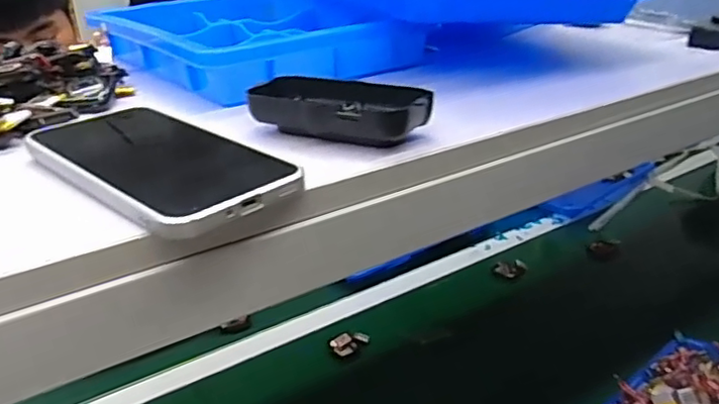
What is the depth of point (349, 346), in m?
0.84
